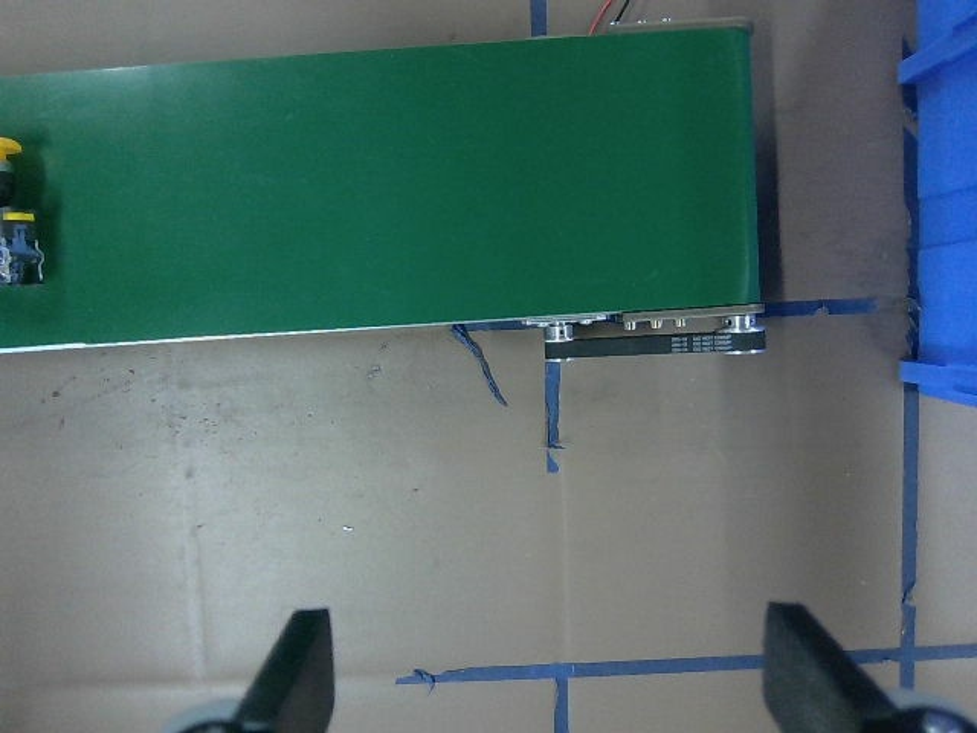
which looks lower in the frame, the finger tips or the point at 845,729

The point at 845,729 is lower in the frame.

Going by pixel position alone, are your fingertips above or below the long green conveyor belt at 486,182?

In the photo, the fingertips are below the long green conveyor belt at 486,182.

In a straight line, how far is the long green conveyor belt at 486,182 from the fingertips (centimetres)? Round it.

Estimated at 28 centimetres.

